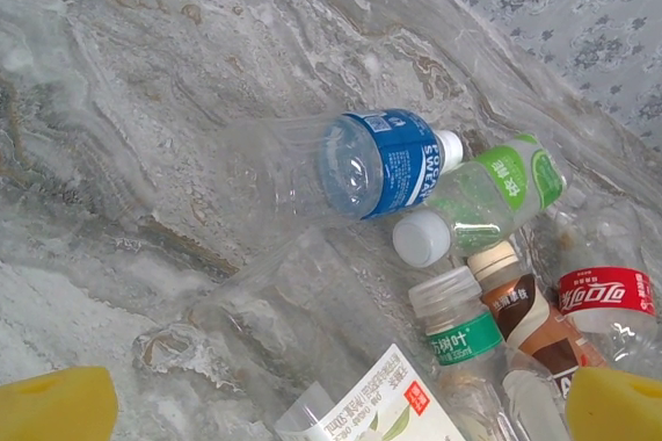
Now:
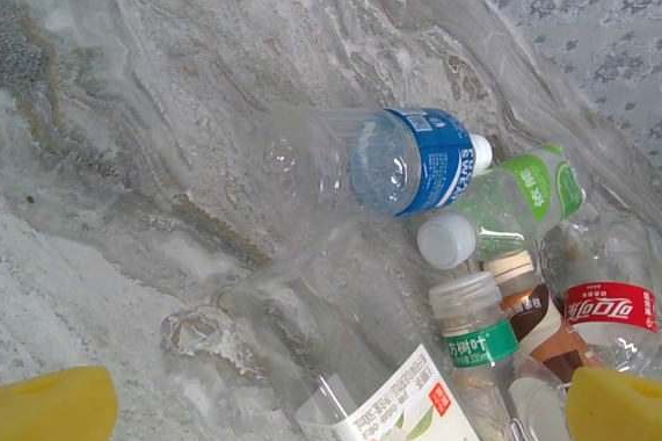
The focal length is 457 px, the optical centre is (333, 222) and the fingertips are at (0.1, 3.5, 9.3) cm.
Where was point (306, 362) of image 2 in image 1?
[284, 371]
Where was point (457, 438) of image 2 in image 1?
[438, 436]
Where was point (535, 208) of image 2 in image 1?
[510, 198]
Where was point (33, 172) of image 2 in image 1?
out of view
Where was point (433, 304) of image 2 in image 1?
[413, 304]
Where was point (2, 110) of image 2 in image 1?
out of view
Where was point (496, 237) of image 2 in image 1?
[472, 230]
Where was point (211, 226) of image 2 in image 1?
[179, 244]
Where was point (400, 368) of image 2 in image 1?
[371, 369]
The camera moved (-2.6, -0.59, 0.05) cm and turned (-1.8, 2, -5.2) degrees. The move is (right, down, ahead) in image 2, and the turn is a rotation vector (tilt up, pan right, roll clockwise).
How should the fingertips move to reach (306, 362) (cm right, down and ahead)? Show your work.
Same point in image 1: (284, 371)
Lens distortion: small
With the camera's turn undone = (284, 371) rotated by (1.8, -2, 5.2) degrees = (256, 350)
Shift in x = 256 − 306 = -50 px
Pixels from centre = 256 − 333 = -77 px
Depth = (focal length × move right − pixels from centre × move ahead) ÷ shift = (457 × (-2.6) − (-77) × 0.05) ÷ (-50) = (-1188.2 − (-3.85)) ÷ (-50) = -1184.35 ÷ (-50) = 23.7 cm
Right of the camera = (x − centre x) × depth ÷ focal length = (306 − 333) × 23.7 ÷ 457 = -1.4 cm
Down from the camera = (y − centre y) × depth ÷ focal length = (362 − 222) × 23.7 ÷ 457 = 7.3 cm
Offset = (right, down, depth) − fingertips = (-1.4, 7.3, 23.7) − (0.1, 3.5, 9.3) = (-1.5, 3.8, 14.4) cm
Is that point where the fingertips would close? no
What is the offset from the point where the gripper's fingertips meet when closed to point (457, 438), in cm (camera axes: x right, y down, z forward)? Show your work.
Same point in image 1: (438, 436)
Lens distortion: small
With the camera's turn undone = (438, 436) rotated by (1.8, -2, 5.2) degrees = (401, 425)
Shift in x = 401 − 457 = -56 px
Pixels from centre = 401 − 333 = 68 px
Depth = (focal length × move right − pixels from centre × move ahead) ÷ shift = (457 × (-2.6) − 68 × 0.05) ÷ (-56) = (-1188.2 − 3.4) ÷ (-56) = -1191.6 ÷ (-56) = 21.3 cm
Right of the camera = (x − centre x) × depth ÷ focal length = (457 − 333) × 21.3 ÷ 457 = 5.8 cm
Down from the camera = (y − centre y) × depth ÷ focal length = (438 − 222) × 21.3 ÷ 457 = 10.1 cm
Offset = (right, down, depth) − fingertips = (5.8, 10.1, 21.3) − (0.1, 3.5, 9.3) = (5.7, 6.6, 12.0) cm
Is that point where the fingertips would close? no
